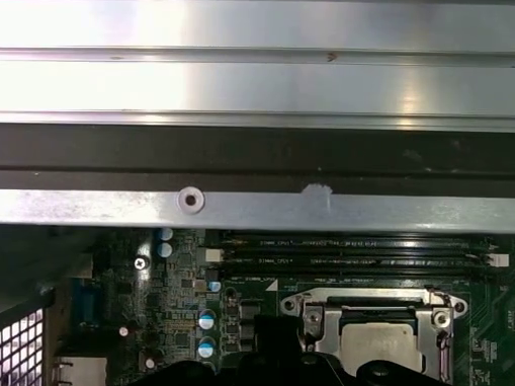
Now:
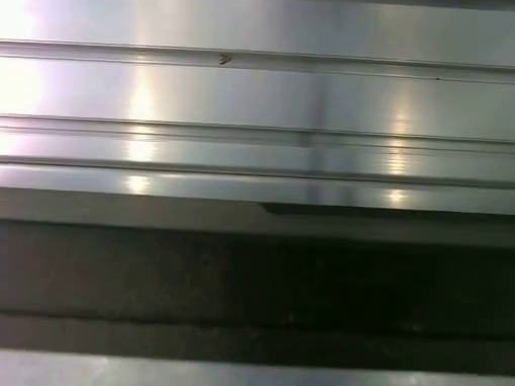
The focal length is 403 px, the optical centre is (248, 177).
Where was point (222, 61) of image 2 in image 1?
[329, 59]
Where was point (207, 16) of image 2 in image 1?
[317, 21]
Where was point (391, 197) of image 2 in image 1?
hidden
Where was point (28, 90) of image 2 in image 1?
[166, 89]
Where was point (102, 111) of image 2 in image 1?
[230, 105]
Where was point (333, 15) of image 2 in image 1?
[423, 16]
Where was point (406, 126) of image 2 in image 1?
[487, 108]
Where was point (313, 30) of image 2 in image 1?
[406, 30]
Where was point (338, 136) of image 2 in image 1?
[430, 119]
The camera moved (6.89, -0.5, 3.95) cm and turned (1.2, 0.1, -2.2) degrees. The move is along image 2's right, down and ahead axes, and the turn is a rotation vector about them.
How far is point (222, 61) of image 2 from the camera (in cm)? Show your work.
Match in image 1: (329, 59)
Lens distortion: small
With the camera's turn undone = (329, 59) rotated by (-1.2, -0.1, 2.2) degrees = (332, 71)
Disparity in x = 332 - 222 = 110 px
Pixels from centre = 332 - 248 = 84 px
Depth = (focal length × move right - pixels from centre × move ahead) / disparity = (403 × 6.89 - 84 × 3.95) / 110 = (2776.67 - 331.8) / 110 = 2444.87 / 110 = 22.2 cm
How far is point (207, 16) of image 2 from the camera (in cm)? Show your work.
Match in image 1: (317, 21)
Lens distortion: small
With the camera's turn undone = (317, 21) rotated by (-1.2, -0.1, 2.2) degrees = (321, 33)
Disparity in x = 321 - 207 = 114 px
Pixels from centre = 321 - 248 = 73 px
Depth = (focal length × move right - pixels from centre × move ahead) / disparity = (403 × 6.89 - 73 × 3.95) / 114 = (2776.67 - 288.35) / 114 = 2488.32 / 114 = 21.8 cm
